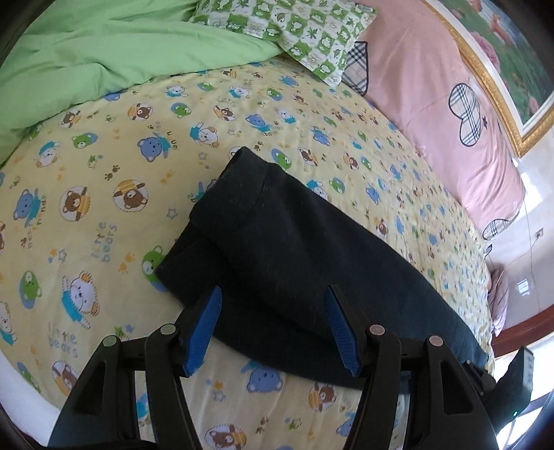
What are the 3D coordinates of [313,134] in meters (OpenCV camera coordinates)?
(0.062, -0.147, 0.292)

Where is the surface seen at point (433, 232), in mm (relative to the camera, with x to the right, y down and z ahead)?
(354, 0, 371)

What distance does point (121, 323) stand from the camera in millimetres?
102

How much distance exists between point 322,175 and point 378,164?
0.173 m

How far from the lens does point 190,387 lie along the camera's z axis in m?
0.105

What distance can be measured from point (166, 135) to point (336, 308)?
8.21 inches

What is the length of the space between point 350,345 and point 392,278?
0.515 ft

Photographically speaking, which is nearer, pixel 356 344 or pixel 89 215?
pixel 356 344

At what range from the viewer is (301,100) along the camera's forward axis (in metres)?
0.316

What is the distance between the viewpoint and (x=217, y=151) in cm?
20.0

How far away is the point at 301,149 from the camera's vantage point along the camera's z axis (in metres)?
0.265

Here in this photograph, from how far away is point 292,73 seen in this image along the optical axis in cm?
35.3

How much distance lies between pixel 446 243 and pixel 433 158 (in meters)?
0.275

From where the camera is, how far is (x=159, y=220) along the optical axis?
0.144 metres

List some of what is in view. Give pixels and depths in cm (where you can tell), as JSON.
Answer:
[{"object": "pink pillow", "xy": [450, 114]}, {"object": "dark navy pants", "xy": [294, 249]}, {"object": "green duvet", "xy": [103, 45]}, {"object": "green checked pillow", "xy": [294, 31]}, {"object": "yellow bear-print bed sheet", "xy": [103, 193], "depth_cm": 12.7}]

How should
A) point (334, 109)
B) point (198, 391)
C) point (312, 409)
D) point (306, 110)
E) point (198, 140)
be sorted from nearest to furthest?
point (198, 391), point (312, 409), point (198, 140), point (306, 110), point (334, 109)

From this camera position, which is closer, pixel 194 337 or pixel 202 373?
pixel 194 337

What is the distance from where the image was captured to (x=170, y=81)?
8.38 inches
